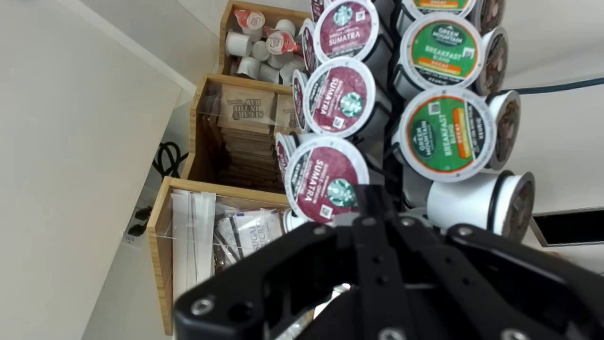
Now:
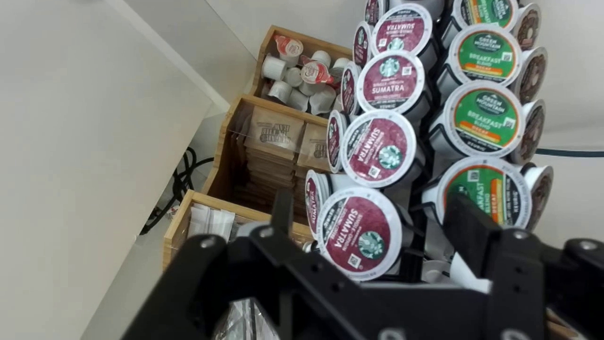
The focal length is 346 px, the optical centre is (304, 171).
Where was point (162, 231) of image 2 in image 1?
hidden
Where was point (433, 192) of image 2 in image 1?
[397, 132]
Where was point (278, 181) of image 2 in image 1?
[259, 158]
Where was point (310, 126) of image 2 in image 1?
[282, 97]
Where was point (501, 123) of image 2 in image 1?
[460, 54]
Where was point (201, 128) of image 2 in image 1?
[179, 120]
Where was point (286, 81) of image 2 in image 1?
[253, 57]
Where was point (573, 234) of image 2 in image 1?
[564, 173]
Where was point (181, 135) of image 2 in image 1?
[154, 126]
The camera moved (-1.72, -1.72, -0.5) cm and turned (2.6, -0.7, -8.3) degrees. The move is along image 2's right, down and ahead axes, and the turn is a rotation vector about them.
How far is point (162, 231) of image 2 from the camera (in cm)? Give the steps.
In image 1: hidden, so can't triangulate
Depth ≈ 84.3 cm
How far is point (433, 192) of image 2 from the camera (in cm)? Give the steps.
In image 1: (397, 132)
Lens distortion: small
With the camera's turn undone = (397, 132) rotated by (-2.6, 0.7, 8.3) degrees = (405, 162)
Parallax in y = 162 - 192 = -30 px
Pixels from centre = 162 - 171 = -9 px
Depth = (focal length × move down - pixels from centre × move ahead) / parallax = (346 × (-1.72) - (-9) × (-0.5)) / (-30) = (-595.12 - 4.5) / (-30) = -599.62 / (-30) = 20.0 cm
